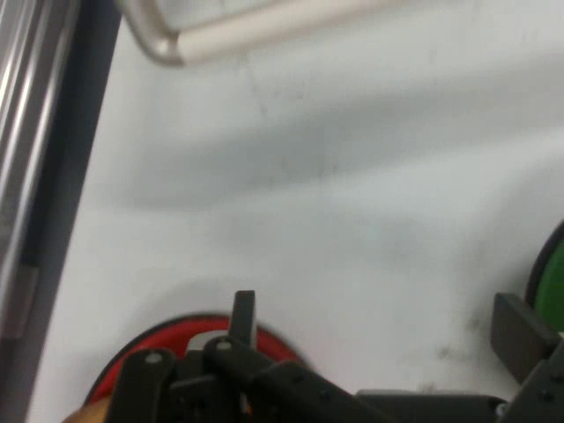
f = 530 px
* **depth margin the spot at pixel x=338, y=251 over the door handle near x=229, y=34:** 5.9 centimetres
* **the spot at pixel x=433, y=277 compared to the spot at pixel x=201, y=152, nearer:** The spot at pixel x=433, y=277
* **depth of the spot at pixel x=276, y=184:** 35.6 centimetres
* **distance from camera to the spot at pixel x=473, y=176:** 32.0 centimetres
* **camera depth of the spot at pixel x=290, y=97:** 36.8 centimetres
